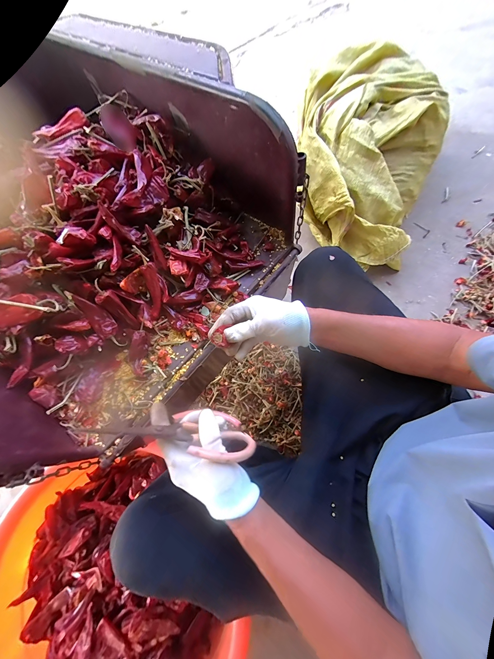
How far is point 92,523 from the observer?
0.58 meters

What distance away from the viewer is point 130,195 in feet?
1.34

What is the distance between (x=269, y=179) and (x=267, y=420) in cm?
60.4

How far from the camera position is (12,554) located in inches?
23.10

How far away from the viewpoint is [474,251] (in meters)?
0.84

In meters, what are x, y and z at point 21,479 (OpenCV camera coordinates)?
(-0.261, 0.174, 0.277)

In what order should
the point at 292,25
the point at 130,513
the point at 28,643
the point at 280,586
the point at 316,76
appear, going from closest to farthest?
the point at 280,586, the point at 130,513, the point at 28,643, the point at 316,76, the point at 292,25

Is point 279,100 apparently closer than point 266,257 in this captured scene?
No

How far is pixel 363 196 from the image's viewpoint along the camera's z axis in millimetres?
743

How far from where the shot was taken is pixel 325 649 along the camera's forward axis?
244 millimetres

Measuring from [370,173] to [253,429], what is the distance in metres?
0.86

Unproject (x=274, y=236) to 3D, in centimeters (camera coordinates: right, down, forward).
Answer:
(5.6, -19.3, 49.6)

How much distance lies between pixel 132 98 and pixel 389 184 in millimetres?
714

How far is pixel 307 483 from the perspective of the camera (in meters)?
0.38

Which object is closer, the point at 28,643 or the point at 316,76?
the point at 28,643

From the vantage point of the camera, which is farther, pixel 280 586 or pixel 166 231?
pixel 166 231

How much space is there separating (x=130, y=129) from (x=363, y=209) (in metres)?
0.66

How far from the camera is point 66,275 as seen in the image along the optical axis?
0.41 m

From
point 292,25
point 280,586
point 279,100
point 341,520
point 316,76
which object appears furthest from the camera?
point 292,25

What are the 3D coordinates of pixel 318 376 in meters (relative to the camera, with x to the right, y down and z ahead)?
(0.118, 0.078, 0.395)

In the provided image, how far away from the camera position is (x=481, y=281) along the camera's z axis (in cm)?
79.8

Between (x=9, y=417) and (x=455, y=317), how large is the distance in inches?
44.41

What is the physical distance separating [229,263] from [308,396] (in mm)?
281
